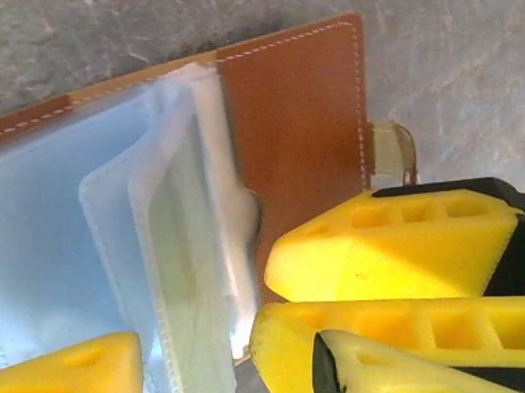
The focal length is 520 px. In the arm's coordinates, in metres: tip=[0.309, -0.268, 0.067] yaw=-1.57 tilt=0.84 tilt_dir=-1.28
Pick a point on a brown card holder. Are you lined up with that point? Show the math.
Brown card holder: at (295, 80)
Spot straight below the gripper: (106, 289)
Offset right in the image ~ 0.074 m
Offset up in the image ~ 0.044 m
Image right, in the arm's axes = (cos(yaw), sin(yaw)) = (cos(-1.57), sin(-1.57)) = (0.001, -1.000)
Image up, in the arm's axes = (-sin(yaw), cos(yaw)) = (1.000, 0.001)
Move = offset right * image right + offset up * image up = 0.074 * (0.001, -1.000) + 0.044 * (1.000, 0.001) = (0.044, -0.074) m
Goal = tip + move = (0.309, -0.268) + (0.044, -0.074) = (0.353, -0.342) m
Distance to move = sqrt(0.044**2 + (-0.074)**2) = 0.086 m
Lined up (within 0.02 m)? 0.086 >= 0.02, so no
